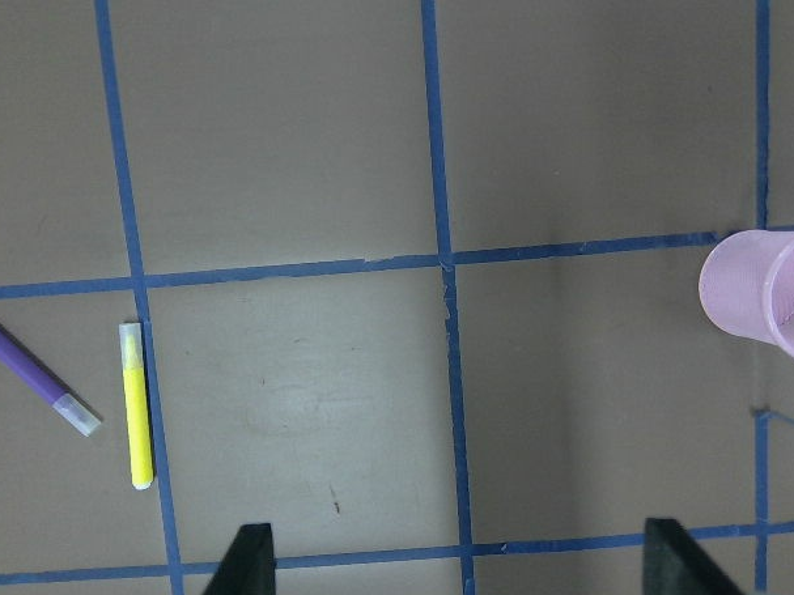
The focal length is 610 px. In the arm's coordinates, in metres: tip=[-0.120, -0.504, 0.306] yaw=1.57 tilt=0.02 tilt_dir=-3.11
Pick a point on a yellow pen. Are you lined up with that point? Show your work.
Yellow pen: at (136, 407)
Spot straight below the gripper: (427, 353)
Error right in the image ≈ -0.228 m
Error up in the image ≈ -0.036 m
Image right, in the arm's axes = (cos(yaw), sin(yaw)) = (cos(1.57), sin(1.57)) = (0.001, 1.000)
Image up, in the arm's axes = (-sin(yaw), cos(yaw)) = (-1.000, 0.001)
Move = error right * image right + error up * image up = -0.228 * (0.001, 1.000) + (-0.036) * (-1.000, 0.001) = (0.036, -0.228) m
Target = tip + move = (-0.120, -0.504) + (0.036, -0.228) = (-0.084, -0.732) m
Distance to move = sqrt(0.036^2 + (-0.228)^2) = 0.231 m
Lined up (within 0.02 m)? 0.231 >= 0.02, so no
